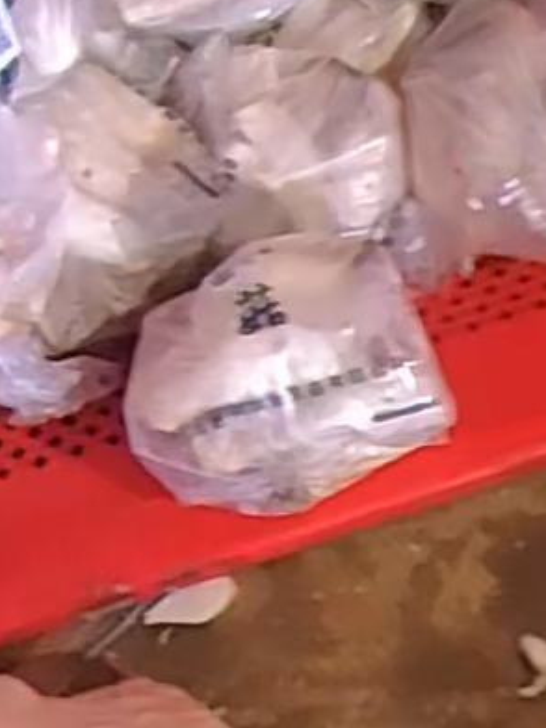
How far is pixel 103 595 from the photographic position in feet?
2.001

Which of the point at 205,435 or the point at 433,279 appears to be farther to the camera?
the point at 433,279

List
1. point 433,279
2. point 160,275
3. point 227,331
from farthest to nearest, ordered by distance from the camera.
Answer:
point 433,279 → point 160,275 → point 227,331

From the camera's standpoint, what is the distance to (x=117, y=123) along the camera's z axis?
612 mm

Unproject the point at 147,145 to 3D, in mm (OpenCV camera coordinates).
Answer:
(-64, -111, 611)

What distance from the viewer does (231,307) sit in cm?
57.0

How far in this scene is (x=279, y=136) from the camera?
2.019 feet

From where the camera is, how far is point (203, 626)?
2.012 ft

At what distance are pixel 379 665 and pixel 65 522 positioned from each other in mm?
175

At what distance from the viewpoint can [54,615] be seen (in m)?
0.615

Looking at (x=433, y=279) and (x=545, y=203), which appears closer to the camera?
(x=545, y=203)

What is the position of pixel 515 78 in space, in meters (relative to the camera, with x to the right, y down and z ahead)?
(0.124, -0.147, 0.624)

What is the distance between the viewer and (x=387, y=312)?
0.585m

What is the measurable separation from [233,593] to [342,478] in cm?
8.2

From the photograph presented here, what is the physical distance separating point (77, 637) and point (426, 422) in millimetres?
210

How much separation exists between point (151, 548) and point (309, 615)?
0.087m

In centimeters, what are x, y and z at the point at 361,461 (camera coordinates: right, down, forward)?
(4.3, 4.7, 59.9)

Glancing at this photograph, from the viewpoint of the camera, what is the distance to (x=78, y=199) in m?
0.602

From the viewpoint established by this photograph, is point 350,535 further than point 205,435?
Yes

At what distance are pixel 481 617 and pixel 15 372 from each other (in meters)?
0.265

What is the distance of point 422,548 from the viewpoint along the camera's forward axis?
64.0cm

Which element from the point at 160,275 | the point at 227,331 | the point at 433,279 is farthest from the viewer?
the point at 433,279

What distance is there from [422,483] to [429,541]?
0.034 meters
